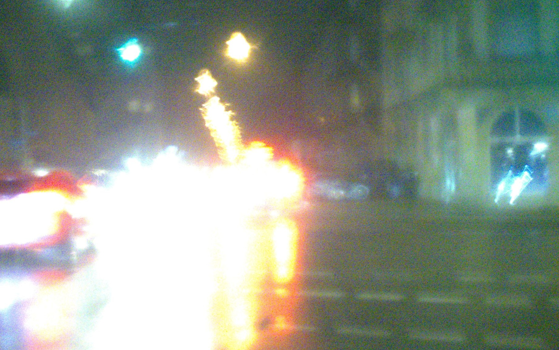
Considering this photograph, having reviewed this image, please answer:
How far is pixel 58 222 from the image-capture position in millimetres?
16267

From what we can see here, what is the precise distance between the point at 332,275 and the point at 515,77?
29.0 m

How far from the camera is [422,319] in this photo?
9729mm

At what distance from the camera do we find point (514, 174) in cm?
4057

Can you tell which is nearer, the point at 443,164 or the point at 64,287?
the point at 64,287

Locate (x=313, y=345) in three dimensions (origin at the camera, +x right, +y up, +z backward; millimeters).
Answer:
(266, -1306, -8191)

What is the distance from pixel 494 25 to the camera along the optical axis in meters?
40.5

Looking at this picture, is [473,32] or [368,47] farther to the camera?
[368,47]

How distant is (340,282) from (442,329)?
9.59 ft

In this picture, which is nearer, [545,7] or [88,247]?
[88,247]

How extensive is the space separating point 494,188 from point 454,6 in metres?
8.49

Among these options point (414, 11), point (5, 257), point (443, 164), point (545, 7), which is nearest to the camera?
point (5, 257)

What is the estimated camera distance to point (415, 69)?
55.0 metres

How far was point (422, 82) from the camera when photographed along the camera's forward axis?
50583mm

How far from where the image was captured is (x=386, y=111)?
213 feet

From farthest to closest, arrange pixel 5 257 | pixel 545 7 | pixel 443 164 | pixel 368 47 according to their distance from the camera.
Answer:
pixel 368 47, pixel 443 164, pixel 545 7, pixel 5 257

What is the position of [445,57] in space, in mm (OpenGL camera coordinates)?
(6394, 4479, -40720)

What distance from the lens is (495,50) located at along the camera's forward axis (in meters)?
40.4

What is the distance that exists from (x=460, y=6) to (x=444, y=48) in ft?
15.7

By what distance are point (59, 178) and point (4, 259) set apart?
4.82 ft

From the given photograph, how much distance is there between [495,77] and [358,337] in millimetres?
32756

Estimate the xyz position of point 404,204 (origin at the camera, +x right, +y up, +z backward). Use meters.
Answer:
(4.74, -1.11, -40.18)

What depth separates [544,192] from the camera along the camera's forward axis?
3980 centimetres
